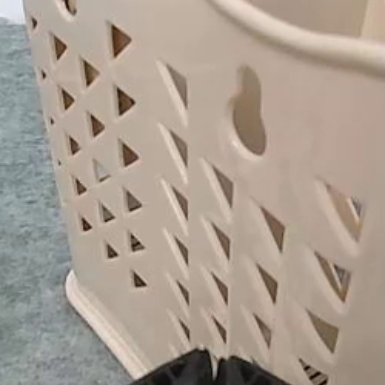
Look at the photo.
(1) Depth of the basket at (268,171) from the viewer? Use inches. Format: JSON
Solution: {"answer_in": 5}
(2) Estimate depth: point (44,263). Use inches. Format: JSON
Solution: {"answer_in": 11}
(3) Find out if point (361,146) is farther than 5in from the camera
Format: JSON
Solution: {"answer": false}
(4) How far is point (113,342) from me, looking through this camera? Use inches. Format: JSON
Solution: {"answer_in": 10}
